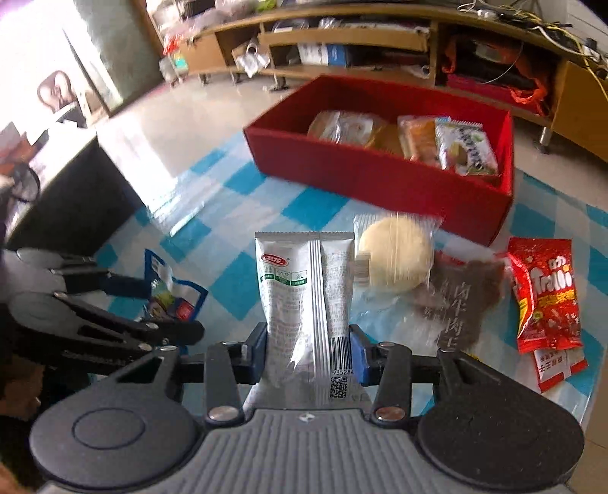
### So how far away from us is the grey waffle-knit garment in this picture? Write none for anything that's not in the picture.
none

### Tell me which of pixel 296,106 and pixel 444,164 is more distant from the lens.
pixel 296,106

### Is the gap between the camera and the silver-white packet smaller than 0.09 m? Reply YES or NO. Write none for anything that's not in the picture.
NO

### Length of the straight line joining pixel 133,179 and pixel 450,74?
1.295 m

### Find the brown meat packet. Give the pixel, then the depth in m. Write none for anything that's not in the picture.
460,300, 0.197 m

